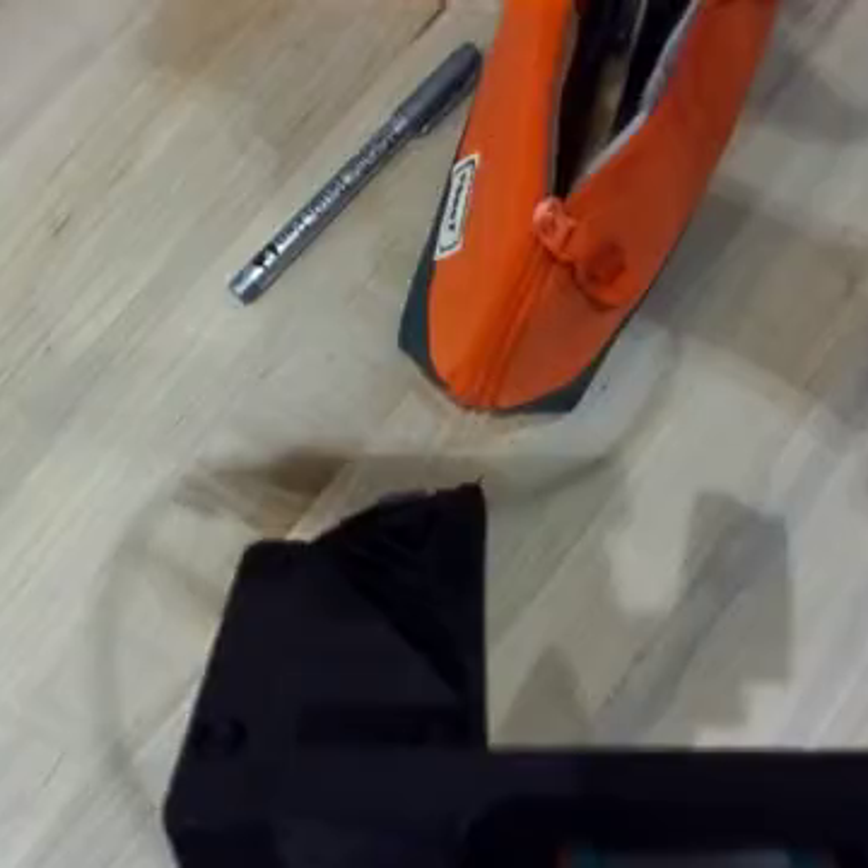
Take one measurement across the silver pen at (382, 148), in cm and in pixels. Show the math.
Real size ≈ 14.4 cm
Edge pixels: (235, 297), (478, 53)
Size in pixels = sqrt((478 - 235)^2 + (297 - 53)^2) = 344 px
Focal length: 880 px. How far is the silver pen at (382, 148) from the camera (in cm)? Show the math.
Distance = focal length * real size / size in pixels = 880 * 14.4 / 344 = 36.8 cm
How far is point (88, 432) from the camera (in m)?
0.34
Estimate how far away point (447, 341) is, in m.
0.31
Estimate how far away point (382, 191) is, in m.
0.36
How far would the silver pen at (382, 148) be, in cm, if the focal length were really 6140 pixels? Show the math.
Distance = focal length * real size / size in pixels = 6140 * 14.4 / 344 = 257.0 cm
